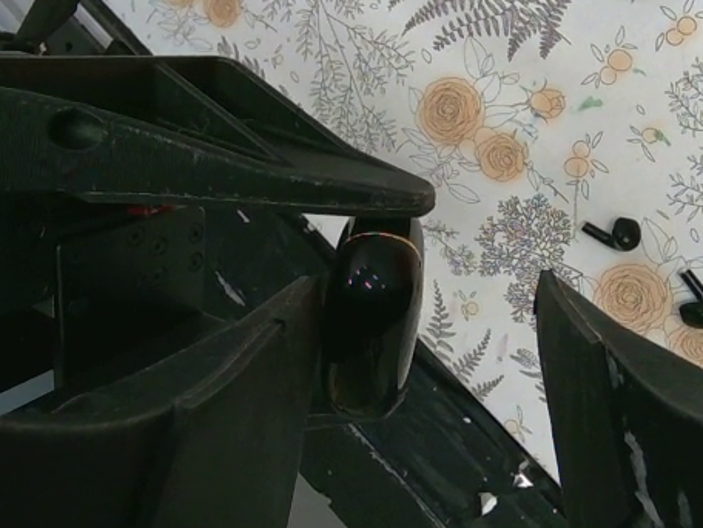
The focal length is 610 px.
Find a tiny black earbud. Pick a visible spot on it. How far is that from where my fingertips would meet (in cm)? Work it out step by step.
Where the fingertips would meet: at (429, 290), depth ≈ 14.9 cm
Tiny black earbud: at (625, 236), depth ≈ 31.9 cm
Ahead = object depth − fingertip depth = 31.9 − 14.9 = 17.0 cm
Right of the fingertips ≈ 10.2 cm
Down from the fingertips ≈ -0.6 cm
Total distance = √(ahead² + right² + down²) = √(17.0² + 10.2² + (-0.6)²) = 19.8 cm
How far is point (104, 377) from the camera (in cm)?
16.4
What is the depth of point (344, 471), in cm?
39.6
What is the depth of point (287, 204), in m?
0.138
